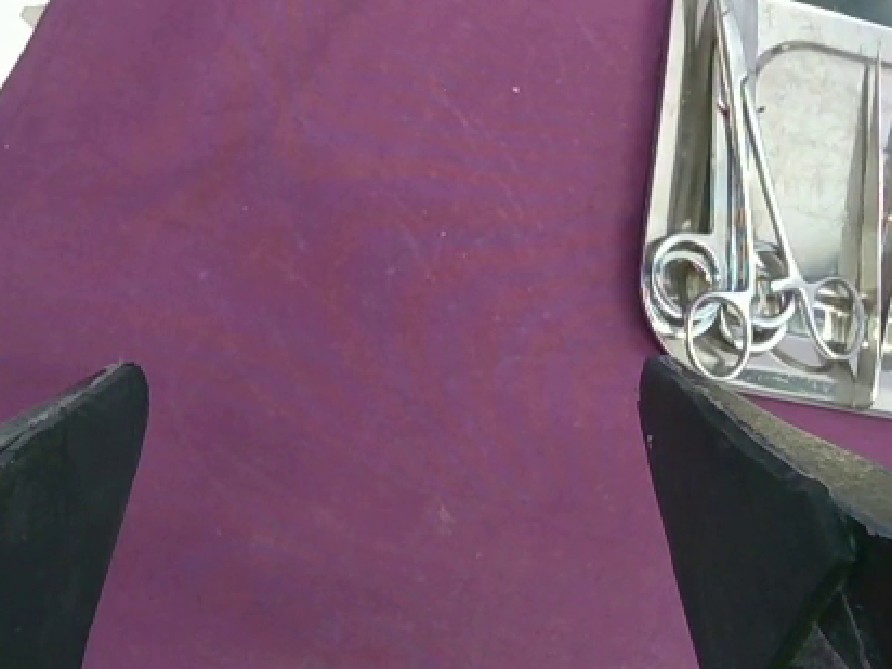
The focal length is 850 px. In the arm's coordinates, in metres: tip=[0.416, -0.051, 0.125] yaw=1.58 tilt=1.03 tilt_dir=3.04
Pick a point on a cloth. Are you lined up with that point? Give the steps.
Cloth: pixel (308, 161)
Spot straight below the gripper: (341, 377)
Offset right in the image ≈ -0.011 m
Offset up in the image ≈ 0.066 m
Image right, in the arm's axes = (cos(yaw), sin(yaw)) = (cos(1.58), sin(1.58)) = (-0.009, 1.000)
Image up, in the arm's axes = (-sin(yaw), cos(yaw)) = (-1.000, -0.009)
Move = offset right × image right + offset up × image up = -0.011 × (-0.009, 1.000) + 0.066 × (-1.000, -0.009) = (-0.066, -0.012) m
Target = tip + move = (0.416, -0.051) + (-0.066, -0.012) = (0.350, -0.063) m
Length of the move = √((-0.066)² + (-0.012)²) = 0.067 m
Lined up (within 0.02 m)? 0.067 ≥ 0.02, so no
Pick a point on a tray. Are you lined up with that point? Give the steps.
Tray: pixel (847, 9)
Spot straight below the gripper: (341, 377)
Offset right in the image ≈ 0.183 m
Offset up in the image ≈ 0.134 m
Image right, in the arm's axes = (cos(yaw), sin(yaw)) = (cos(1.58), sin(1.58)) = (-0.009, 1.000)
Image up, in the arm's axes = (-sin(yaw), cos(yaw)) = (-1.000, -0.009)
Move = offset right × image right + offset up × image up = 0.183 × (-0.009, 1.000) + 0.134 × (-1.000, -0.009) = (-0.136, 0.182) m
Target = tip + move = (0.416, -0.051) + (-0.136, 0.182) = (0.280, 0.131) m
Length of the move = √((-0.136)² + 0.182²) = 0.227 m
Lined up (within 0.02 m)? 0.227 ≥ 0.02, so no
